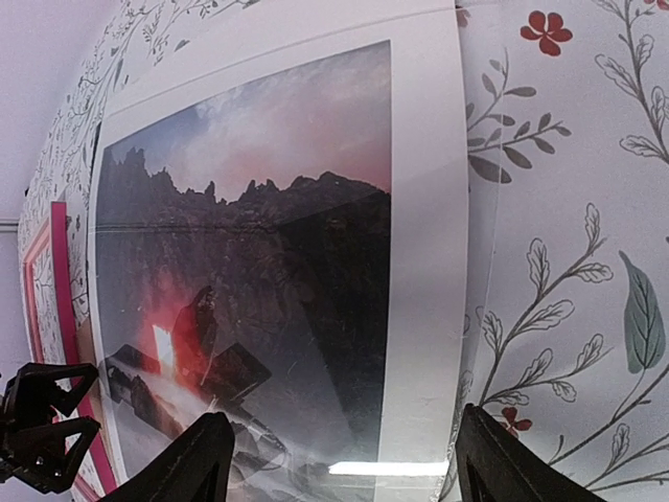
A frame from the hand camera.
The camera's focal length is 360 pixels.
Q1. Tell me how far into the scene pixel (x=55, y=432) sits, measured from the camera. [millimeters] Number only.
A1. 188

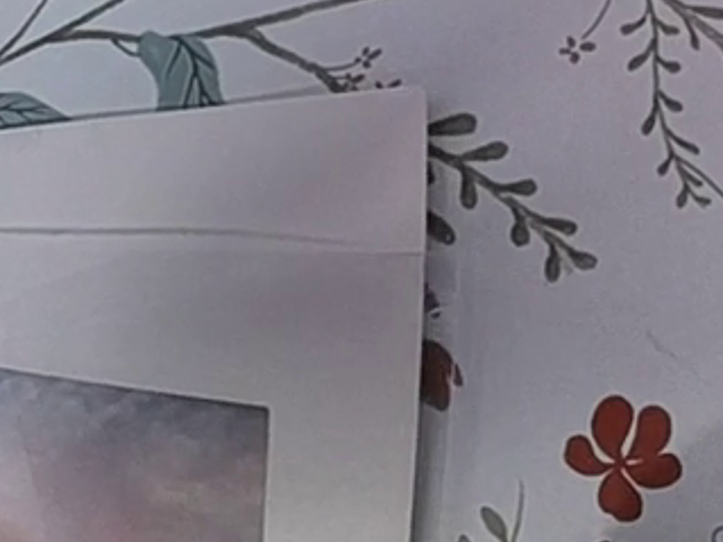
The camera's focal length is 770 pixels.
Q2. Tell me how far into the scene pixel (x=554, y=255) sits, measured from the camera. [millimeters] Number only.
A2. 109

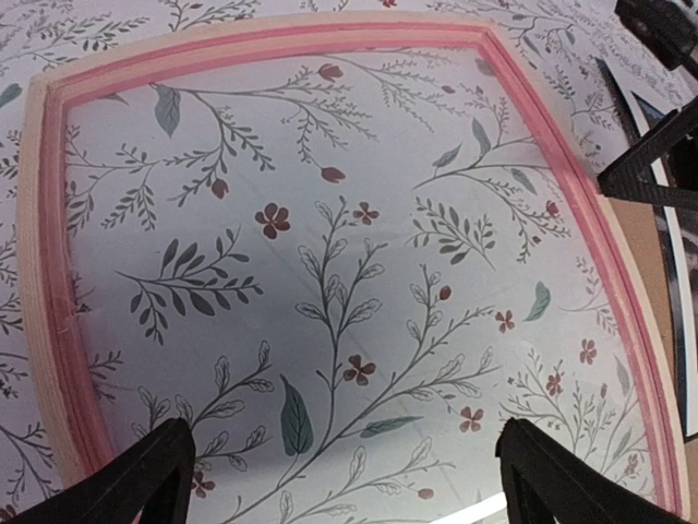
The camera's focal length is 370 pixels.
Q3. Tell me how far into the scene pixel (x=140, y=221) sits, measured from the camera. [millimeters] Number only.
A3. 158

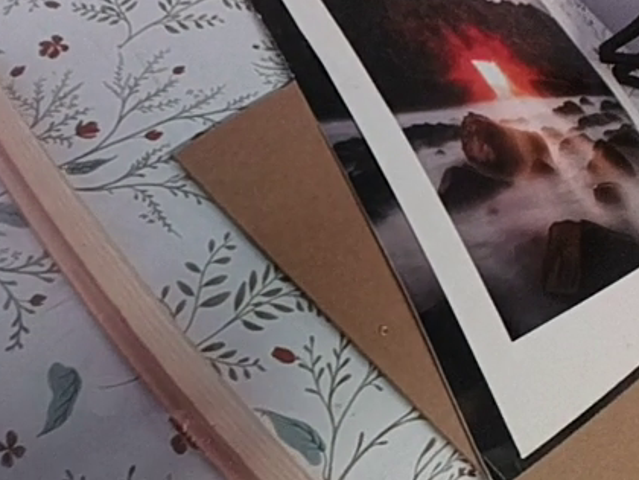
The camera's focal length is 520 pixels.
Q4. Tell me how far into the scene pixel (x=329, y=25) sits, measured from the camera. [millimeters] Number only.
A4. 296

